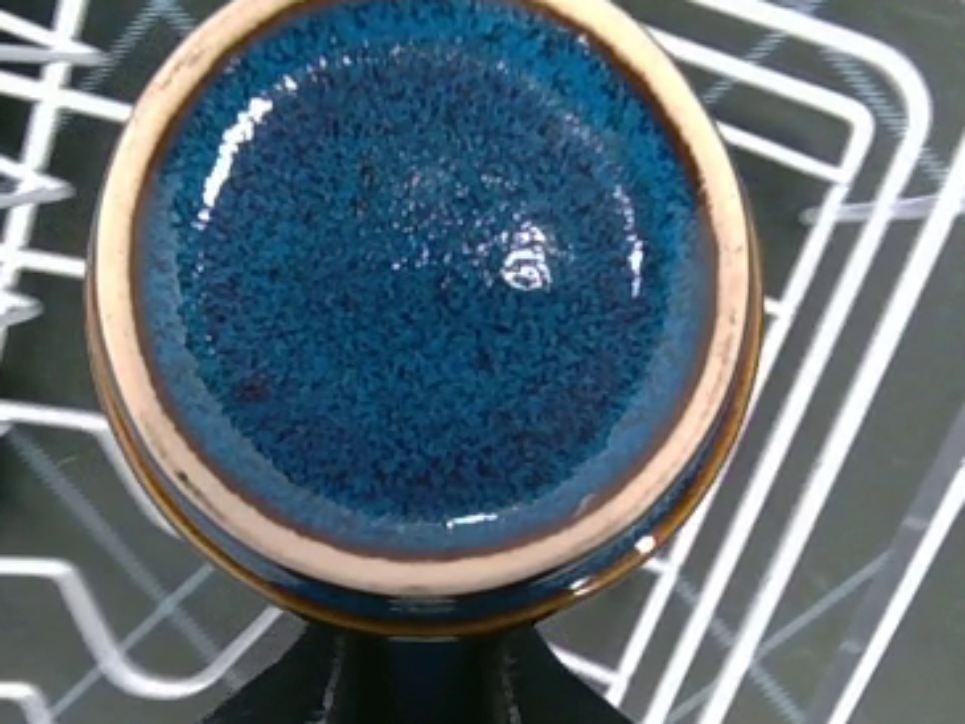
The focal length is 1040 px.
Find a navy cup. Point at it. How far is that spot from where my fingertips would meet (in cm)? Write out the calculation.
Where the fingertips would meet: pixel (426, 607), depth ≈ 14.9 cm
Navy cup: pixel (421, 286), depth ≈ 8.3 cm
Ahead = object depth - fingertip depth = 8.3 - 14.9 = -6.6 cm
Right of the fingertips ≈ 0.1 cm
Down from the fingertips ≈ -3.4 cm
Distance = sqrt(ahead^2 + right^2 + down^2) = sqrt((-6.6)^2 + 0.1^2 + (-3.4)^2) = 7.4 cm
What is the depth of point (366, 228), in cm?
8.3
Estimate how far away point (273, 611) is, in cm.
27.6
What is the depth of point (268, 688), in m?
0.103
